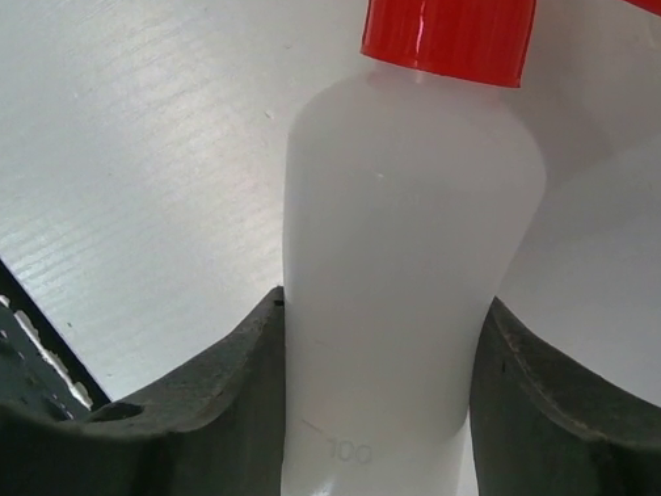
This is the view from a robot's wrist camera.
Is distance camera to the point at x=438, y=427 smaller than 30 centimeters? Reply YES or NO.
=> YES.
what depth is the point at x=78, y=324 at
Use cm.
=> I'd say 18.9 centimeters.
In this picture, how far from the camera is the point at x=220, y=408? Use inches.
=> Roughly 3.0 inches from the viewpoint.
